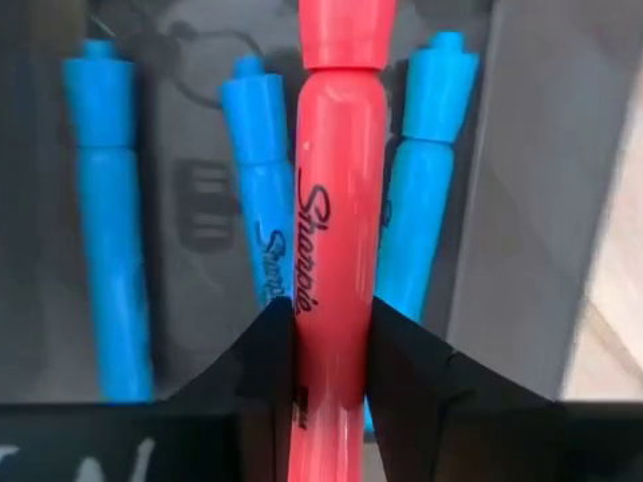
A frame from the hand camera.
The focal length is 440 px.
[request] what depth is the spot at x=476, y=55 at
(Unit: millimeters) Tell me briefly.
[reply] 123 mm.
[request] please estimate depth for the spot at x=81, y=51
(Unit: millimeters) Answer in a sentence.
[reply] I'd say 129 mm.
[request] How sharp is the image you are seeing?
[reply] Somewhat soft and blurry
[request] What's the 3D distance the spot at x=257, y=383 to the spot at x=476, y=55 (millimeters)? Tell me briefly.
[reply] Best guess: 108 mm.
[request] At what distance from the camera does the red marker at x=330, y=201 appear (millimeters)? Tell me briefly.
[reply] 82 mm.
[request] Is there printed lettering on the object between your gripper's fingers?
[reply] Yes, there is dark lettering printed along its side.
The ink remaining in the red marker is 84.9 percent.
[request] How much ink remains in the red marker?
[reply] 84.9 percent
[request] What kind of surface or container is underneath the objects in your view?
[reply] They are over a grey tray or bin with raised sides.
